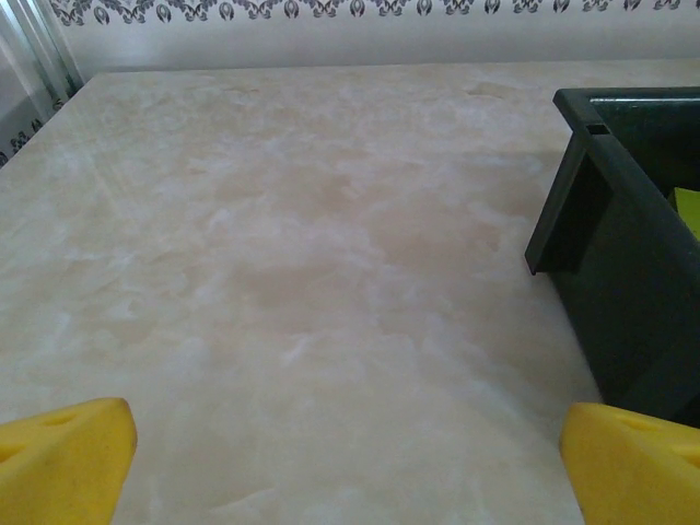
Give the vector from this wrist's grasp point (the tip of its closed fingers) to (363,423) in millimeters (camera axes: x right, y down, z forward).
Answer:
(7, 27, 73)

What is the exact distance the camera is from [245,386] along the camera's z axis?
0.590ft

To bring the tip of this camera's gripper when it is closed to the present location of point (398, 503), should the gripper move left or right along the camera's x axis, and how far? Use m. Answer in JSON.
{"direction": "right", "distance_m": 0.018}

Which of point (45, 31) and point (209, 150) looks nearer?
point (209, 150)

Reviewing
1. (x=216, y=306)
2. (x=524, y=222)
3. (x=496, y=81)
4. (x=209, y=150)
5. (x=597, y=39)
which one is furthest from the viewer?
(x=597, y=39)

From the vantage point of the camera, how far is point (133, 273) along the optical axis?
0.227m

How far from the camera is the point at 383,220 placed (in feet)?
0.815

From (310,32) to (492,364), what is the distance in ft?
1.153

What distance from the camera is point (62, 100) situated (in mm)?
424

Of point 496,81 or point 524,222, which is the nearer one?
point 524,222

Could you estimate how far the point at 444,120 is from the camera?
0.322 metres

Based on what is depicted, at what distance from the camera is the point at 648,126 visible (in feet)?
0.600

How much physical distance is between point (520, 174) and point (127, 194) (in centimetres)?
25.3

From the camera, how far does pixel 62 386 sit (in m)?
0.183

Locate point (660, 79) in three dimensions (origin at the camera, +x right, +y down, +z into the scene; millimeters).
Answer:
(265, -156, 356)

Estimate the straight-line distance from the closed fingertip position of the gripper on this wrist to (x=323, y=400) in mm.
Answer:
83

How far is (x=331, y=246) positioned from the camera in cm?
23.6

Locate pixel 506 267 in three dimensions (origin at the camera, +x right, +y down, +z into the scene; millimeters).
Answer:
(84, 1, 219)

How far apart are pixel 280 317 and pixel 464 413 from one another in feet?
0.300

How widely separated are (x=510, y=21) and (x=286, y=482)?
41.4 centimetres

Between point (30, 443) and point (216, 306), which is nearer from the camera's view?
point (30, 443)

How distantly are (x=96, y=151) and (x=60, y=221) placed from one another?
7.9cm

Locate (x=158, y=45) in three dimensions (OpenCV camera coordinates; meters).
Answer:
(-0.179, -0.214, 0.414)

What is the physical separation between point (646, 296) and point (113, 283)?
0.233 metres

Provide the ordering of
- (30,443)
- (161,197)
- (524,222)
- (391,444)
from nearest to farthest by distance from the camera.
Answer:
(30,443)
(391,444)
(524,222)
(161,197)

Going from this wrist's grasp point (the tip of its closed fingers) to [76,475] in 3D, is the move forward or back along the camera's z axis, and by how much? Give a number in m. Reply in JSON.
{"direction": "back", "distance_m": 0.018}

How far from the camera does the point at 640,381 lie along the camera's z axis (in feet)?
0.468
